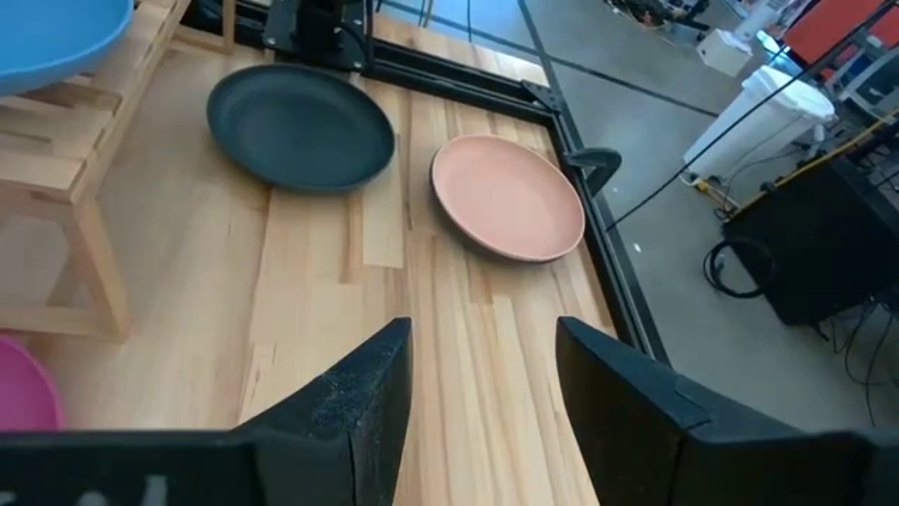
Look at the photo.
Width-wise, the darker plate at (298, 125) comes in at 0.19 m.
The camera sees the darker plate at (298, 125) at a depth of 0.51 m.
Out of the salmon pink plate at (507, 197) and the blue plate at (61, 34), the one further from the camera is the salmon pink plate.
